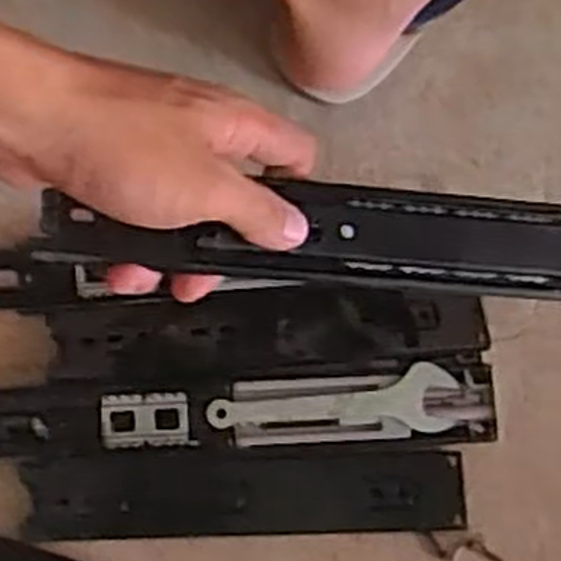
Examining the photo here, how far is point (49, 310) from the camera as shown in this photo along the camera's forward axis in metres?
0.597

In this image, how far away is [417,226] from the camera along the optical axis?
0.469 metres

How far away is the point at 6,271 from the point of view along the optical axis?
605mm

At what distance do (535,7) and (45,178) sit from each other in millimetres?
406

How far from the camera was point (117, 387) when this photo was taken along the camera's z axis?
0.585 metres

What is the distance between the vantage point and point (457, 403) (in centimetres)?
60.4

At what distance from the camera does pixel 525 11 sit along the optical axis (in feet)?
2.215

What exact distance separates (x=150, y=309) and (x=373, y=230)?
18.3cm

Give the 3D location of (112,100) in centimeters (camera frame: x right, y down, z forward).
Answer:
(-6.0, -6.4, 36.9)

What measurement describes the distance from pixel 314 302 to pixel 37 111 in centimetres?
28.1

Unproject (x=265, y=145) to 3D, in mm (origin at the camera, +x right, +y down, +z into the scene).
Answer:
(-7, -57, 440)

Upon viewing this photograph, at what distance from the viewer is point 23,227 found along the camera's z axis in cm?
60.6

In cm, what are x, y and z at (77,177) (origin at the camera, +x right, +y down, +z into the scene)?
(-7.4, -3.8, 37.7)

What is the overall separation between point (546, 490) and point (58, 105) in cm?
39.7

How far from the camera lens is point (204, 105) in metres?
0.396

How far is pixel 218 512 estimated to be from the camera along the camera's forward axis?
58.8 centimetres
